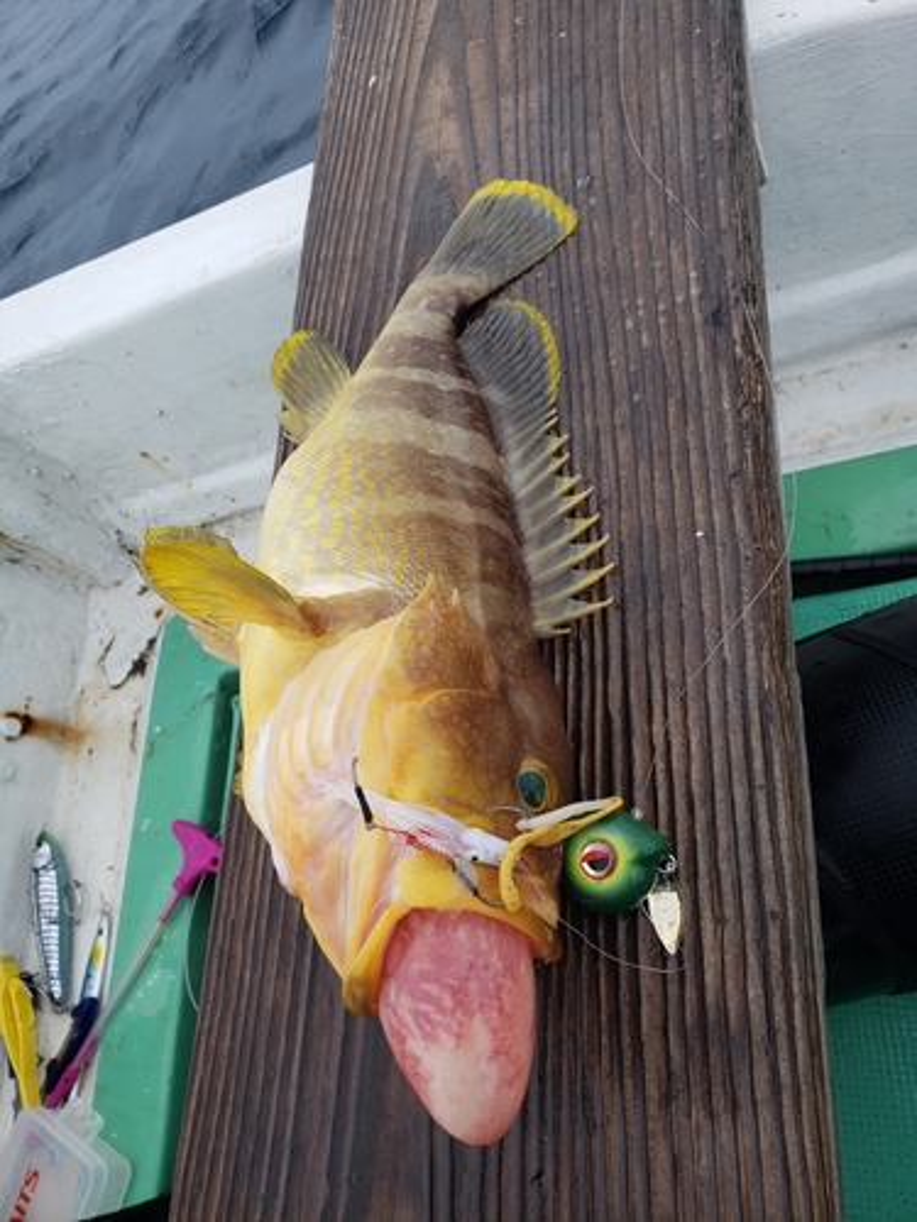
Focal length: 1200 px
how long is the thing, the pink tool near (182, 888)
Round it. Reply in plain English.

The overall length of the pink tool near (182, 888) works out to 19 cm.

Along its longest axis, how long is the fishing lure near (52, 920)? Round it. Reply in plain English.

The real-world length of the fishing lure near (52, 920) comes to approximately 12 cm.

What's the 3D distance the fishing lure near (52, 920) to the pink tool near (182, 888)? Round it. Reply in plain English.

Measured in 3D, the distance from the fishing lure near (52, 920) to the pink tool near (182, 888) is 10 cm.

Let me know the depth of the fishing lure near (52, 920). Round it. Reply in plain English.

The range from the camera to the fishing lure near (52, 920) is 78 cm.

